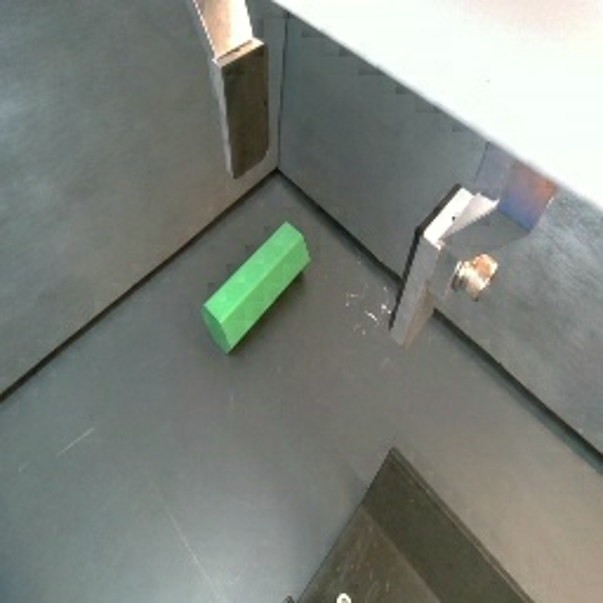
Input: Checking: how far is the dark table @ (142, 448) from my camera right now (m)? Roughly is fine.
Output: 0.29
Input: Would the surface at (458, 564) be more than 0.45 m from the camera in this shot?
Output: no
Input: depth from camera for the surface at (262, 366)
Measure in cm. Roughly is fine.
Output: 32
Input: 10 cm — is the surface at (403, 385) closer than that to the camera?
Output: no
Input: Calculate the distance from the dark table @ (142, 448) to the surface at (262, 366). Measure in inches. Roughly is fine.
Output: 4
